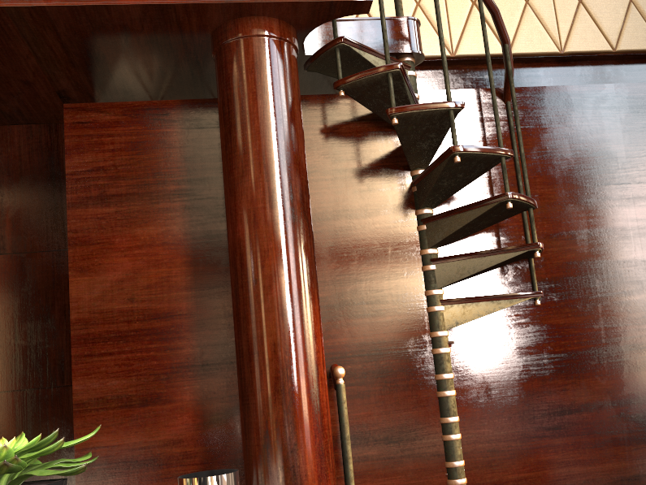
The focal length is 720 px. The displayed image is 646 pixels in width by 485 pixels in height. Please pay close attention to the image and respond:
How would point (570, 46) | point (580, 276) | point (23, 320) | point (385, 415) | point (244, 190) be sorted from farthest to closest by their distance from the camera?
1. point (570, 46)
2. point (23, 320)
3. point (580, 276)
4. point (385, 415)
5. point (244, 190)

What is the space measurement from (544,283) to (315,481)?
1277mm

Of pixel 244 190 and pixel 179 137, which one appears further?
pixel 179 137

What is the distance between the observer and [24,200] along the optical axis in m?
3.34

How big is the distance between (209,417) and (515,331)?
1.26 metres

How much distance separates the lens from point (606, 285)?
117 inches

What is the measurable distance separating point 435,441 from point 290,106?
4.56ft

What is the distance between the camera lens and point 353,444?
2735 mm

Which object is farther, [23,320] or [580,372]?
[23,320]

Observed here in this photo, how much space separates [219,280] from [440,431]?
1040 mm

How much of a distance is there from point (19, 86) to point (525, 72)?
8.22ft

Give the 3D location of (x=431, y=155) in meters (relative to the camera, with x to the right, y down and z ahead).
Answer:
(0.44, -0.35, 2.89)

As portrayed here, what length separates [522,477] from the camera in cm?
278

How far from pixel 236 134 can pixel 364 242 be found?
27.3 inches

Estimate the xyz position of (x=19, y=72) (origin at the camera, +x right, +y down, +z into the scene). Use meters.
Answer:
(-1.20, -0.67, 2.90)

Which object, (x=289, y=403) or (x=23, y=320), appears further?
(x=23, y=320)

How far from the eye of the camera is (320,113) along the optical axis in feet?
9.82

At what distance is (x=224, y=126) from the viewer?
8.59 feet

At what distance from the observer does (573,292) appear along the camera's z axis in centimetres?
295

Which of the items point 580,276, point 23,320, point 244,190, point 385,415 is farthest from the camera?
point 23,320

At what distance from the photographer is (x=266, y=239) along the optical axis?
247cm

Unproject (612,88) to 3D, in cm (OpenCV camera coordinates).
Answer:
(128, -69, 317)

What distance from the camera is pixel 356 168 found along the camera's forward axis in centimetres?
296
